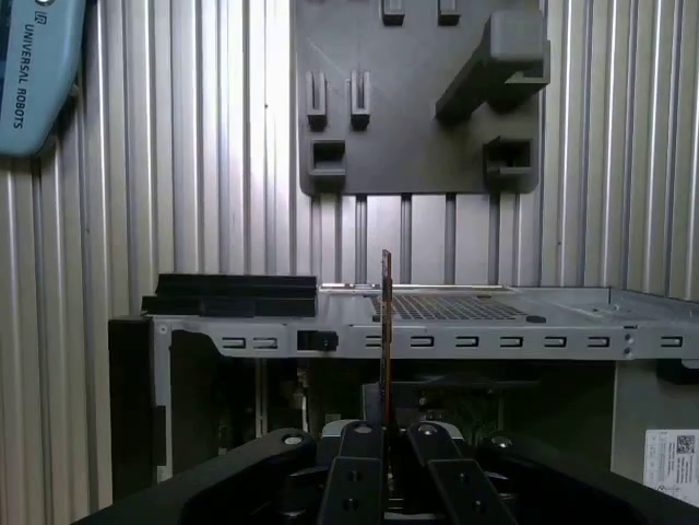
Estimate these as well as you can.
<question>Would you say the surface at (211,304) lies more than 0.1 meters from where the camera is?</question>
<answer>yes</answer>
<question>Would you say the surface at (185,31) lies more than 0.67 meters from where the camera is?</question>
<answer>no</answer>
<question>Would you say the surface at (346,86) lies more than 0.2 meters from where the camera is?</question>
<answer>yes</answer>
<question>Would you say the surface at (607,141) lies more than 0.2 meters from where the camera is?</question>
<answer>yes</answer>
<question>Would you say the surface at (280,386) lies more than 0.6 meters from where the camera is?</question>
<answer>no</answer>
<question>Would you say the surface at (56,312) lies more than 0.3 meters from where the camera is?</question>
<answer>yes</answer>
